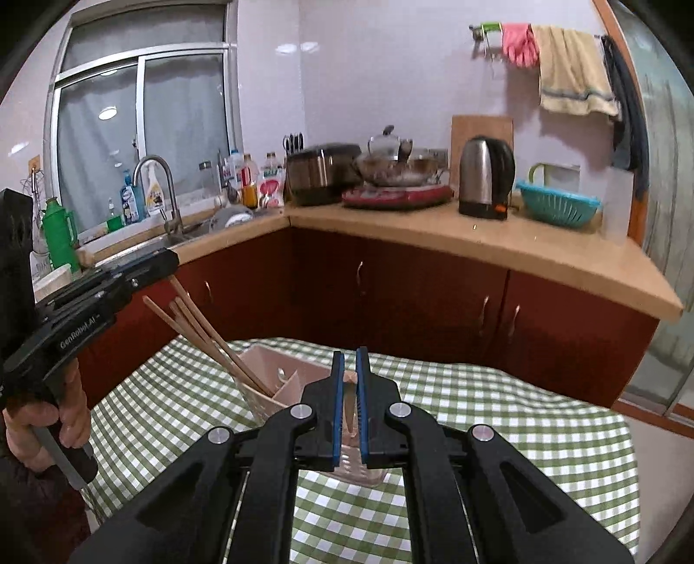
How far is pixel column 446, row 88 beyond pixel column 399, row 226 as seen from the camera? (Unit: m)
Around 0.193 m
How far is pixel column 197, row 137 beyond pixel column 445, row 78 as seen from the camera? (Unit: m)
Around 0.355 m
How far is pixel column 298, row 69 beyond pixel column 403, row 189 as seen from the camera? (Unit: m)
Around 0.467 m
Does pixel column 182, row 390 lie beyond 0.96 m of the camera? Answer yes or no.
No
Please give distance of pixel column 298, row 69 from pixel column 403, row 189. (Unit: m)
Around 1.286 m
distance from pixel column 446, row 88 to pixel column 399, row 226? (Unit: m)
Around 0.759 m
